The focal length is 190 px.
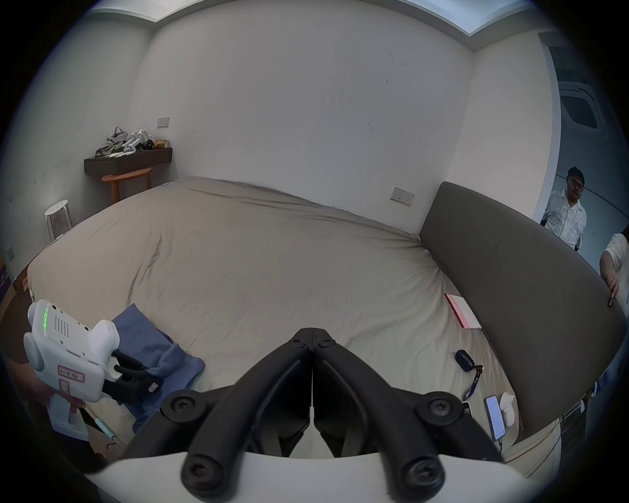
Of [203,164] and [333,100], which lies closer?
[333,100]

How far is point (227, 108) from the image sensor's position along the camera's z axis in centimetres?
103.3

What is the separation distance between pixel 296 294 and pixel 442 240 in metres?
1.02

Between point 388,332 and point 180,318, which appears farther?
point 388,332

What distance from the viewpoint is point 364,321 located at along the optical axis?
496 millimetres

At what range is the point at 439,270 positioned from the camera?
935mm

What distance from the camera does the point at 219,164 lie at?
4.135ft

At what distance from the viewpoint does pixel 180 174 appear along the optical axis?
1.31 m

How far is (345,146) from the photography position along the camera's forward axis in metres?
1.14

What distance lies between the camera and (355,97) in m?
0.95

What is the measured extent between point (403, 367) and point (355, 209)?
1.16 metres

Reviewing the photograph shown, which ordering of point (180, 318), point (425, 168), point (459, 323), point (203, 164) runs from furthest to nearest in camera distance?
point (203, 164) → point (425, 168) → point (459, 323) → point (180, 318)

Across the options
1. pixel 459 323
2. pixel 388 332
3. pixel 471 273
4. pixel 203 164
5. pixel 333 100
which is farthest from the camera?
pixel 203 164

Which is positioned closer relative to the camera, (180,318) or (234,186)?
(180,318)

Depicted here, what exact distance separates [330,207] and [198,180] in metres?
1.08

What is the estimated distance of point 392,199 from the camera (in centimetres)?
127.7

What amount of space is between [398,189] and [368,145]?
1.283 feet

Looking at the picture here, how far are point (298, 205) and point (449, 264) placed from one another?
3.320ft

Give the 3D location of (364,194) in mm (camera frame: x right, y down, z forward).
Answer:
(362, -421, 1290)

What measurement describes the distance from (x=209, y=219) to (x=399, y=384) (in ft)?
3.06

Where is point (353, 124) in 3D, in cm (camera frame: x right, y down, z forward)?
(26.2, -86.6, 105.3)

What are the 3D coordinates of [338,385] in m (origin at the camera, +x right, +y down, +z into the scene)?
(0.010, 0.055, 0.063)

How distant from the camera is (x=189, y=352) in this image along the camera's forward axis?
11.36 inches
